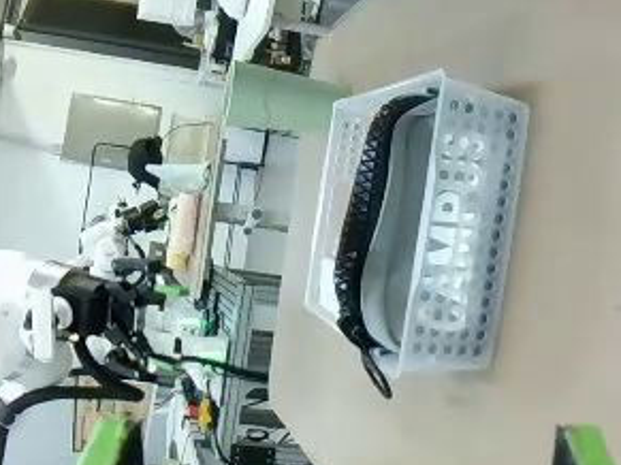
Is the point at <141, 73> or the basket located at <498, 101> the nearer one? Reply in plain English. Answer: In this photo, of the point at <141, 73> and the basket located at <498, 101>, the one closer to the camera is the basket located at <498, 101>.
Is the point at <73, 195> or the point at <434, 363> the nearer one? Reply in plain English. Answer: In this photo, of the point at <73, 195> and the point at <434, 363>, the one closer to the camera is the point at <434, 363>.
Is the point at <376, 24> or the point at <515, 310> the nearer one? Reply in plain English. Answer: In this photo, of the point at <376, 24> and the point at <515, 310>, the one closer to the camera is the point at <515, 310>.
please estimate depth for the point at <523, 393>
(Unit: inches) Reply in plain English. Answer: Judging by eye, the point at <523, 393> is 19.6 inches from the camera.
